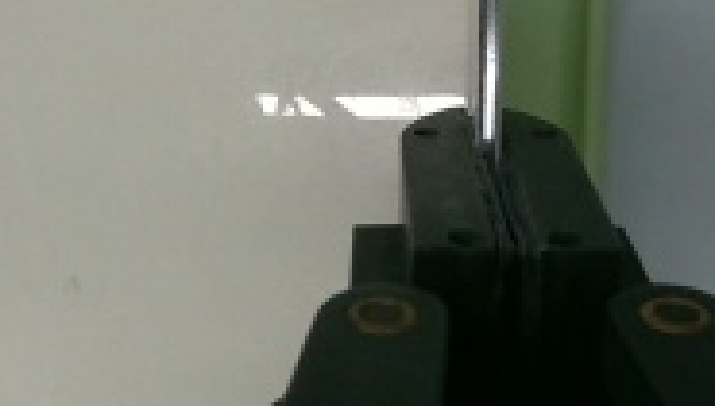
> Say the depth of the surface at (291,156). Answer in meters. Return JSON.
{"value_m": 0.142}
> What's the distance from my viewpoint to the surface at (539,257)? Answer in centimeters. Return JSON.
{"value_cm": 7.5}
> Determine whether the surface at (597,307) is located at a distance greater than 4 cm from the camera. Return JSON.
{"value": true}
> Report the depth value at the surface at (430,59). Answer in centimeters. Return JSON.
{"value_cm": 12.4}
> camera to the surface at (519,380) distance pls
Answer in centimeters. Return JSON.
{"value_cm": 8.0}
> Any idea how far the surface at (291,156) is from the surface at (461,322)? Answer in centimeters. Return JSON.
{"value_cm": 7.0}
